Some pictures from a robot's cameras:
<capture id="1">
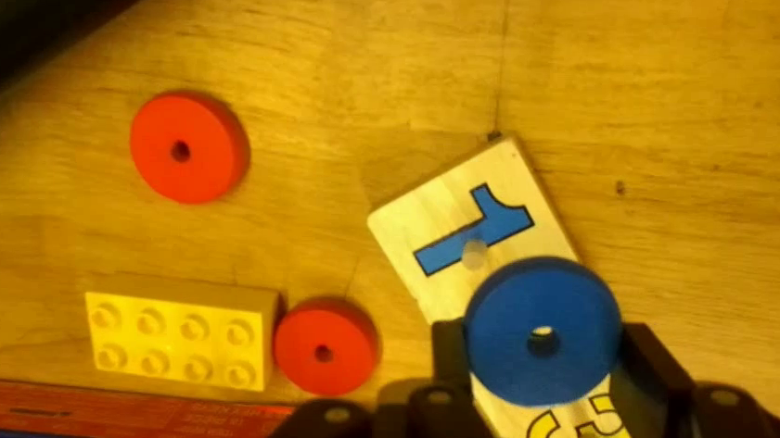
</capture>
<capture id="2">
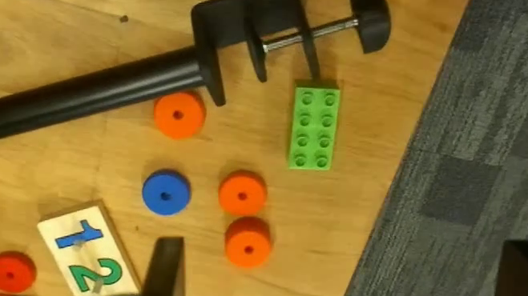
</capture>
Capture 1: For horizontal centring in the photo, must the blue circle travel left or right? left
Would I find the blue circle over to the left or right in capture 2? left
